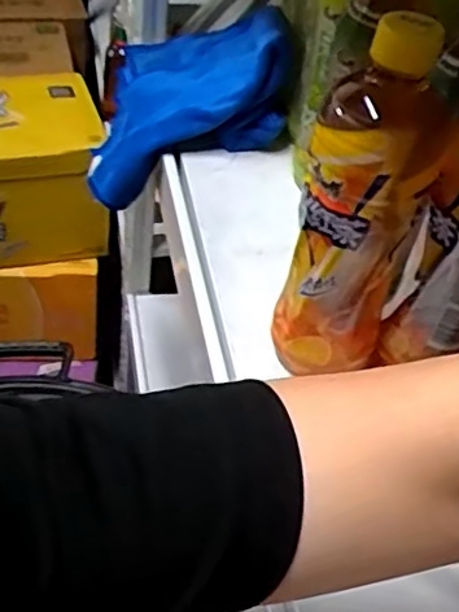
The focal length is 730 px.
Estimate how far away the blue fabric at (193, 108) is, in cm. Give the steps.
Edge pixels: (93, 152), (295, 69)
Real size ≈ 20.4 cm
Apparent size = √((295 - 93)² + (152 - 69)²) = 218 px
Distance = focal length × real size / apparent size = 730 × 20.4 / 218 = 68.3 cm
